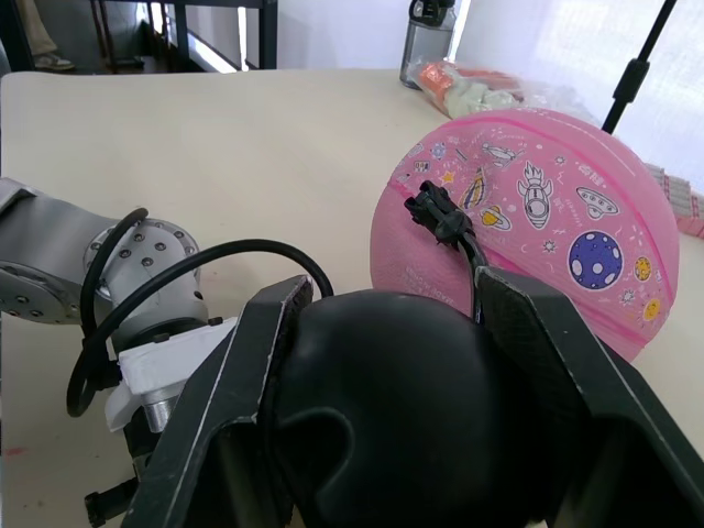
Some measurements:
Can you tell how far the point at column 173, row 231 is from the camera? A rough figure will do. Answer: I'd say 25 cm.
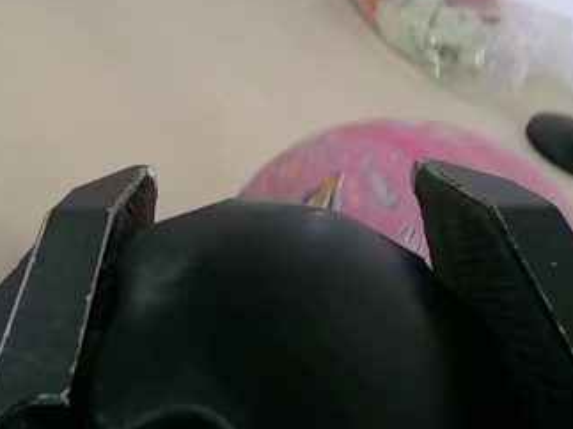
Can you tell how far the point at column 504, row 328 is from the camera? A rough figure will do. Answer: I'd say 7 cm.
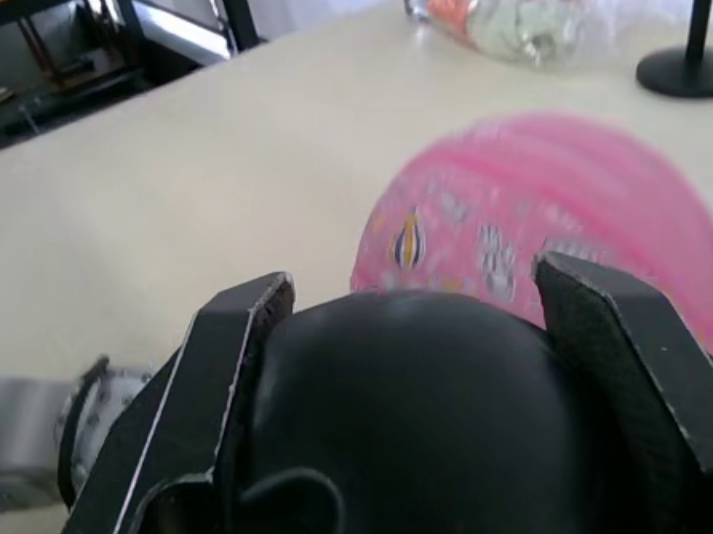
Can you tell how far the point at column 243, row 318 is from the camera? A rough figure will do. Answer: I'd say 8 cm.
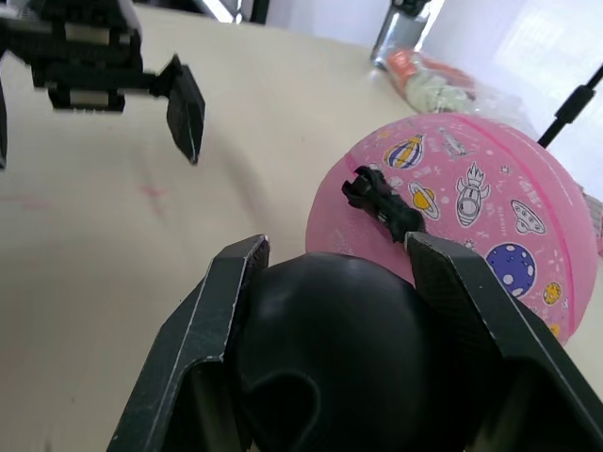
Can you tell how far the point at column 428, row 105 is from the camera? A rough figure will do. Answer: I'd say 65 cm.
